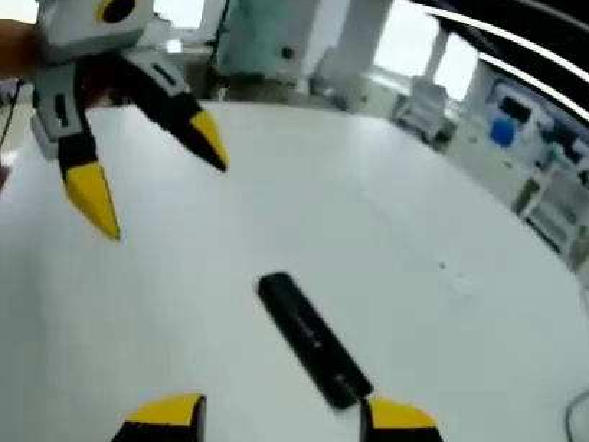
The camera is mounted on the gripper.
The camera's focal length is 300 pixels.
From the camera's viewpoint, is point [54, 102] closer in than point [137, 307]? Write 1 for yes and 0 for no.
1

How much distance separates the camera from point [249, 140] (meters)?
In this image, the depth of point [249, 140] is roughly 0.611 meters.

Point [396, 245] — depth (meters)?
The distance from the camera to point [396, 245] is 0.449 meters.

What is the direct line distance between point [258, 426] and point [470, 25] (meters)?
Measured in 3D, the distance from point [258, 426] to point [470, 25] is 5.411 meters.

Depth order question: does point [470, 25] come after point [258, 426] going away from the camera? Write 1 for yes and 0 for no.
1

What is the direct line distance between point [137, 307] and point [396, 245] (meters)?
Measured in 3D, the distance from point [137, 307] to point [396, 245] is 0.366 meters.

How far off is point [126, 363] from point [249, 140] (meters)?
Measured point to point, point [249, 140] and point [126, 363] are 0.499 meters apart.

